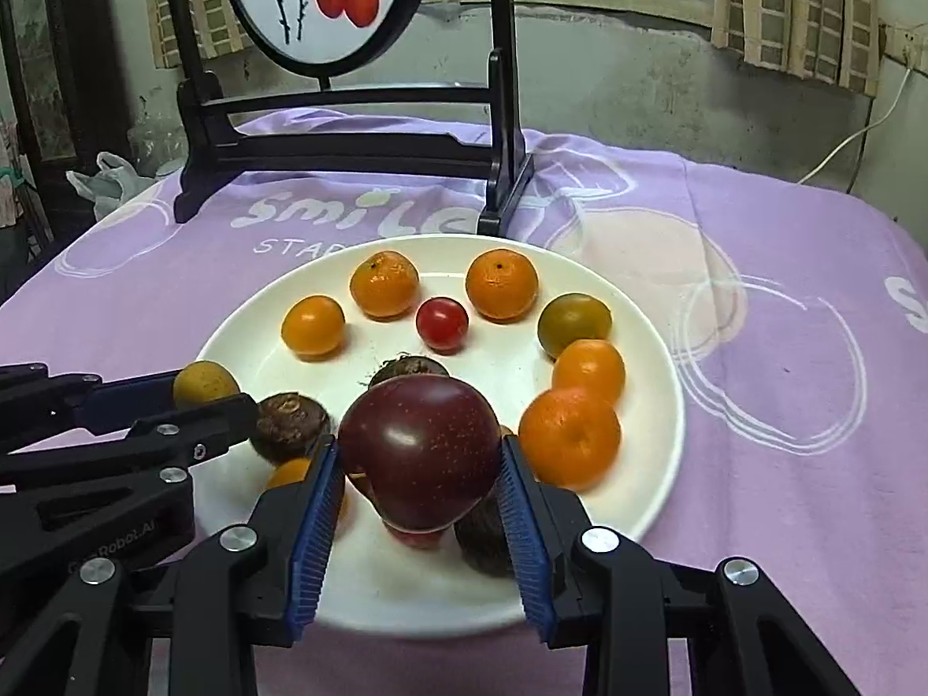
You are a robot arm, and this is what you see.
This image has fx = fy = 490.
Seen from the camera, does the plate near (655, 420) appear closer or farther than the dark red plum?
farther

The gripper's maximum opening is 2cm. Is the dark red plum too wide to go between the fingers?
yes

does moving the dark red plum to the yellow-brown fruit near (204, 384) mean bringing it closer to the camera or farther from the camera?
farther

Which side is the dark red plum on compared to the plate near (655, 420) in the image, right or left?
left

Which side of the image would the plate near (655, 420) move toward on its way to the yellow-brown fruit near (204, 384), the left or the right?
left

